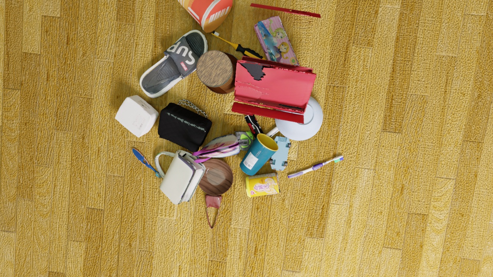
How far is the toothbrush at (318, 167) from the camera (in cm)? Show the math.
Opposite edges: (287, 178), (343, 157)
True size across the line of sight ~ 19.0 cm
Size in the image = sqrt((343 - 287)**2 + (178 - 157)**2) = 60 px
Focal length ~ 350 px
Distance from the camera = focal length * true size / size in the image = 350 * 19.0 / 60 = 110.8 cm
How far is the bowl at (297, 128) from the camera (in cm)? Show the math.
Opposite edges: (281, 133), (321, 107)
True size across the line of sight ~ 14.5 cm
Size in the image = sqrt((321 - 281)**2 + (133 - 107)**2) = 48 px
Distance from the camera = focal length * true size / size in the image = 350 * 14.5 / 48 = 105.7 cm
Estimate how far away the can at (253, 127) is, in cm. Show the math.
Opposite edges: (245, 115), (256, 136)
True size across the line of sight ~ 7.4 cm
Size in the image = sqrt((256 - 245)**2 + (136 - 115)**2) = 24 px
Distance from the camera = focal length * true size / size in the image = 350 * 7.4 / 24 = 107.9 cm
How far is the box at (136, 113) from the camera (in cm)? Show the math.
Opposite edges: (121, 103), (152, 127)
True size across the line of sight ~ 12.5 cm
Size in the image = sqrt((152 - 121)**2 + (127 - 103)**2) = 39 px
Distance from the camera = focal length * true size / size in the image = 350 * 12.5 / 39 = 112.2 cm
